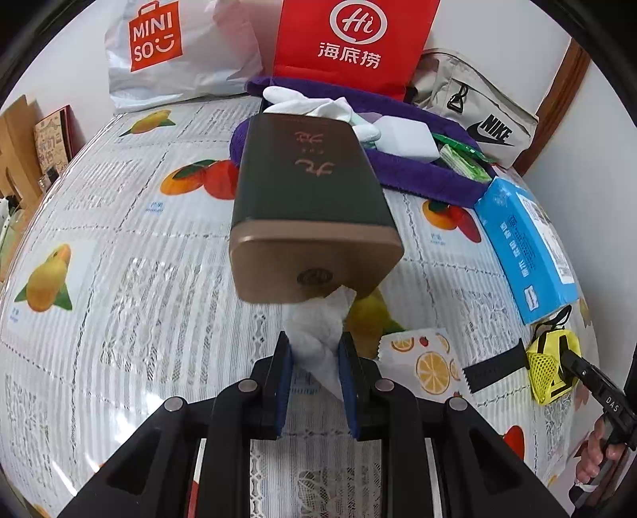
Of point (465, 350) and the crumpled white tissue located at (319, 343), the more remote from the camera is point (465, 350).
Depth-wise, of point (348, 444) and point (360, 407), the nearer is point (360, 407).
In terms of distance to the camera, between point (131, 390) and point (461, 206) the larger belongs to point (461, 206).
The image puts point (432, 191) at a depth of 9 inches.
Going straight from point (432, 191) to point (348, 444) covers 9 inches.
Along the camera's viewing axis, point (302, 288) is 5 inches out.
